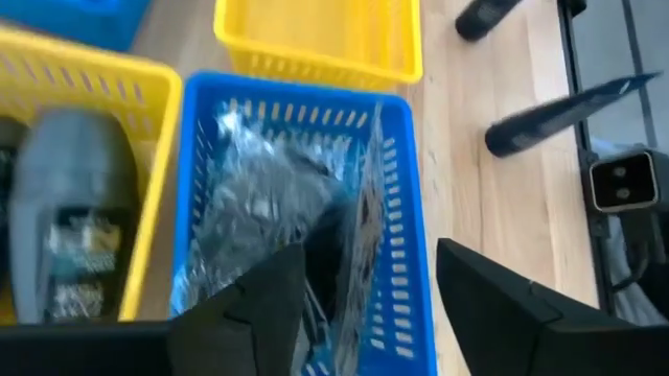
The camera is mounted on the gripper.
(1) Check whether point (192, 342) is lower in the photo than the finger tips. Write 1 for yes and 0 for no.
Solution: 1
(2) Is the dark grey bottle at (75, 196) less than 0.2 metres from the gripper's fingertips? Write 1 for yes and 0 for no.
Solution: 1
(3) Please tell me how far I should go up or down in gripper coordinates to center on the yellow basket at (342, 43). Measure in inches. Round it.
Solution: up: 3 inches
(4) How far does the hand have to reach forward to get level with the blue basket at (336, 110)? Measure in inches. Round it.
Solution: 3 inches
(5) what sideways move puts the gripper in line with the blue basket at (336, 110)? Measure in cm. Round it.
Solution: left: 1 centimetre
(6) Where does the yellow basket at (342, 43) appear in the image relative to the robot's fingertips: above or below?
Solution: above
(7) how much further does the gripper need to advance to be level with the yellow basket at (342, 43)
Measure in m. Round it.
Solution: 0.18 metres
